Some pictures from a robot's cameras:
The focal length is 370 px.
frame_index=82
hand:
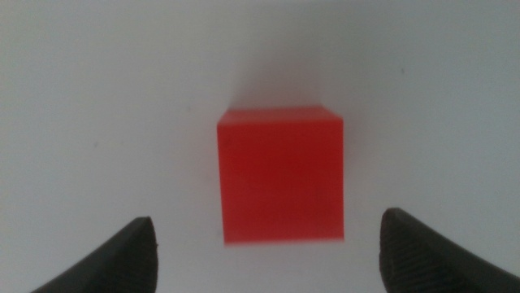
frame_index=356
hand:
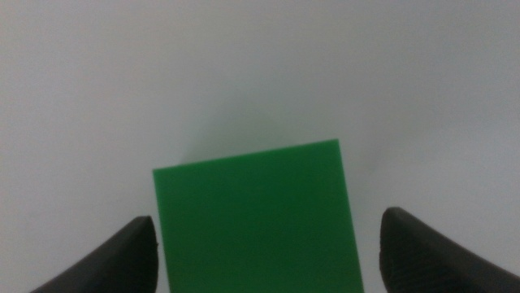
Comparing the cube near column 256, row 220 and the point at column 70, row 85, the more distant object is the point at column 70, row 85.
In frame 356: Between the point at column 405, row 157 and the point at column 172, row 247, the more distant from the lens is the point at column 405, row 157.
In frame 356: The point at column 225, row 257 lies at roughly 10.4 cm from the camera.
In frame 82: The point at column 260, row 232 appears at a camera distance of 14.6 cm.
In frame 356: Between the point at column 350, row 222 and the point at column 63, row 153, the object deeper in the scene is the point at column 63, row 153.
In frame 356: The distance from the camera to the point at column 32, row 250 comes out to 14.3 cm.
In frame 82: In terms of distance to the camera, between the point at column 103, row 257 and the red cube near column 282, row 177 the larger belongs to the red cube near column 282, row 177.
